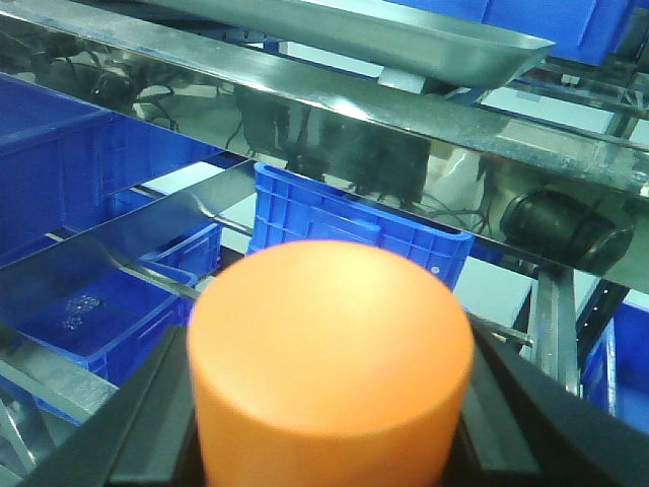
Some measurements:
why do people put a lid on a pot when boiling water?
It traps heat so the water boils faster.
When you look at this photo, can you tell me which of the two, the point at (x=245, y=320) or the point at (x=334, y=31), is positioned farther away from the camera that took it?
The point at (x=334, y=31)
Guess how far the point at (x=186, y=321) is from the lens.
~99.0cm
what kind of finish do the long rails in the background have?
shiny and reflective
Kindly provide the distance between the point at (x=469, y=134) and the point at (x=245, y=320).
~15.2cm
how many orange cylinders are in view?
just one
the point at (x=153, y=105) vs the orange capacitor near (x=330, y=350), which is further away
The point at (x=153, y=105)
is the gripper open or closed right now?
It looks closed on the part it's holding.
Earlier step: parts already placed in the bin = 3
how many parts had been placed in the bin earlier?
3 parts
